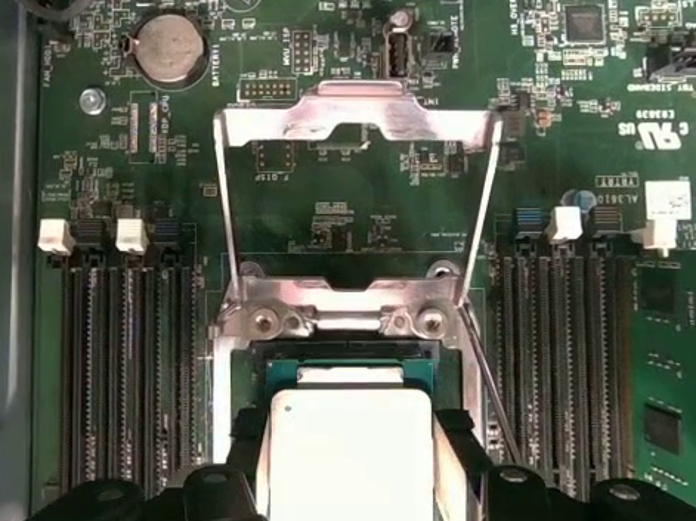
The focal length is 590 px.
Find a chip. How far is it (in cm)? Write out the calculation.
Position in the image: (582, 19)
Endpoints: (565, 24), (603, 24)
Size in the image = 603 - 565 = 38 px
Actual size ≈ 1.1 cm
Depth = focal length * actual size / size in the image = 590 * 1.1 / 38 = 17.1 cm
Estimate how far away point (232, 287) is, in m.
0.166
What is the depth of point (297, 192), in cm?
17.1
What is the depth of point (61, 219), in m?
0.169
